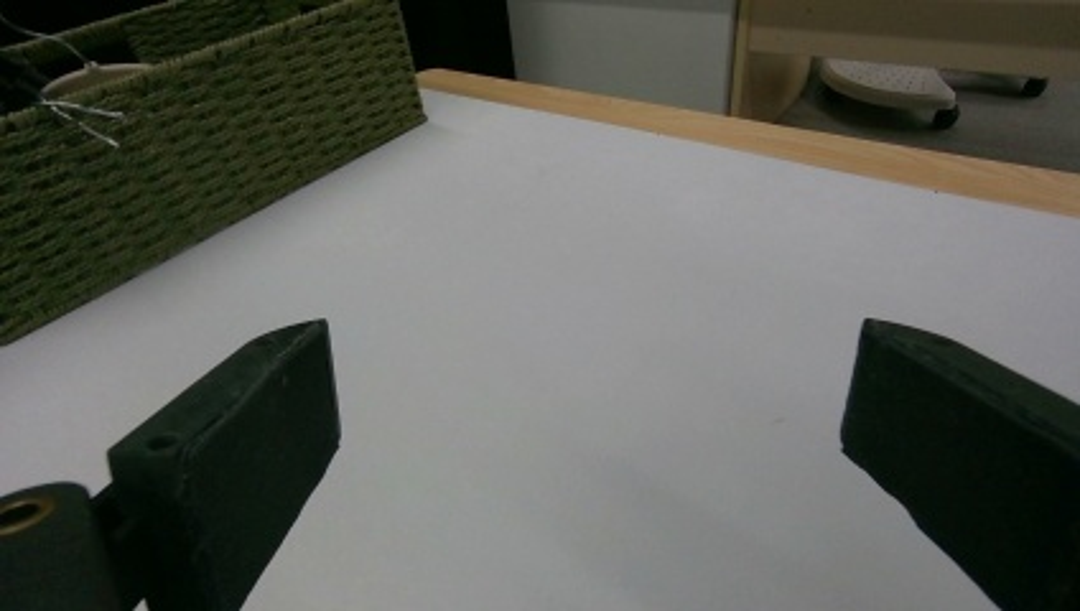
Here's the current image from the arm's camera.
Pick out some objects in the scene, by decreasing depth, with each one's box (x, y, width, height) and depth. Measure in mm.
- office chair base: [820, 59, 140, 71], 1578 mm
- green woven basket: [0, 0, 425, 344], 412 mm

